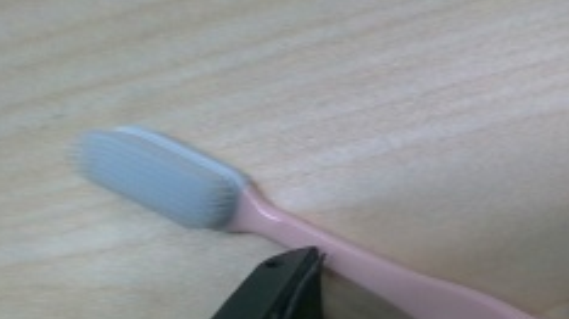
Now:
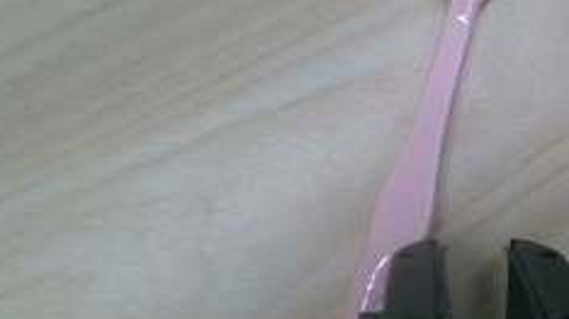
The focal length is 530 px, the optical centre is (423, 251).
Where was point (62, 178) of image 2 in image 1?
[16, 247]
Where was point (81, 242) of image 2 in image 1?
[21, 313]
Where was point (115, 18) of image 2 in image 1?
[106, 99]
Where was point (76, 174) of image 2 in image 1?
[32, 245]
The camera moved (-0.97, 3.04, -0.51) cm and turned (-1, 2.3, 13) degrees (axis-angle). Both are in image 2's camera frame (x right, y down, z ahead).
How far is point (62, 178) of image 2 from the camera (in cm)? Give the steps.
Match in image 1: (16, 247)
Lens distortion: small
With the camera's turn undone = (16, 247) rotated by (1, -2.3, -13) degrees = (-9, 335)
Shift in y = 335 - 178 = 157 px
Pixels from centre = 335 - 251 = 84 px
Depth = (focal length * move down - pixels from centre * move ahead) / shift = (530 * 3.04 - 84 * (-0.51)) / 157 = (1611.2 - (-42.84)) / 157 = 1654.04 / 157 = 10.5 cm
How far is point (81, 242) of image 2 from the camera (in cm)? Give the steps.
Match in image 1: (21, 313)
Lens distortion: small
With the camera's turn undone = (21, 313) rotated by (1, -2.3, -13) degrees = (12, 399)
Shift in y = 399 - 242 = 157 px
Pixels from centre = 399 - 251 = 148 px
Depth = (focal length * move down - pixels from centre * move ahead) / shift = (530 * 3.04 - 148 * (-0.51)) / 157 = (1611.2 - (-75.48)) / 157 = 1686.68 / 157 = 10.7 cm
